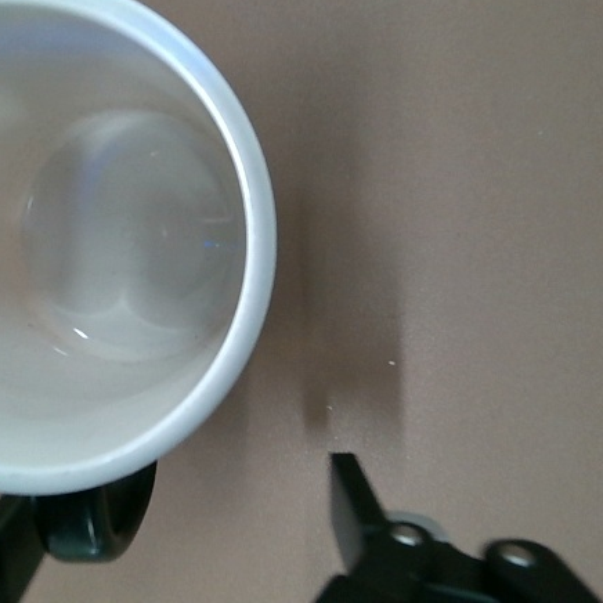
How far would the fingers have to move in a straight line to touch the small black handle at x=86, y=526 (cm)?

~5.0 cm

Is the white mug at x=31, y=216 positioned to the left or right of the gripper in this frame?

left

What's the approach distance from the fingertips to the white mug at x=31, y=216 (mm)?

~32 mm

